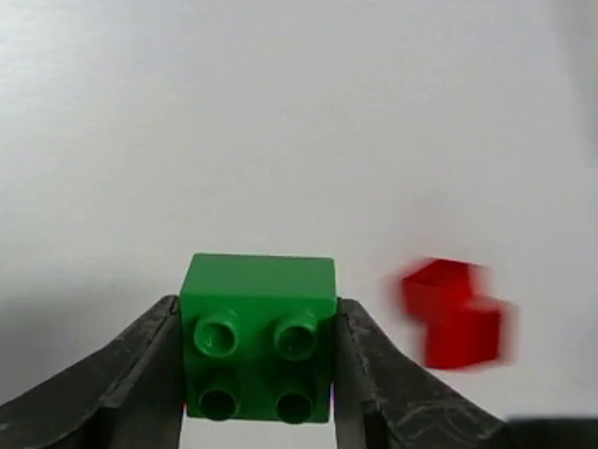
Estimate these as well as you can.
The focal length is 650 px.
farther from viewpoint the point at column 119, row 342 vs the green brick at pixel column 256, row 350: The green brick at pixel column 256, row 350.
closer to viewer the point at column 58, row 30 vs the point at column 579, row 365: The point at column 58, row 30.
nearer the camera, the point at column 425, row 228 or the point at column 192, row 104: The point at column 192, row 104.
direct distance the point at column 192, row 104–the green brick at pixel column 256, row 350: 160 mm.
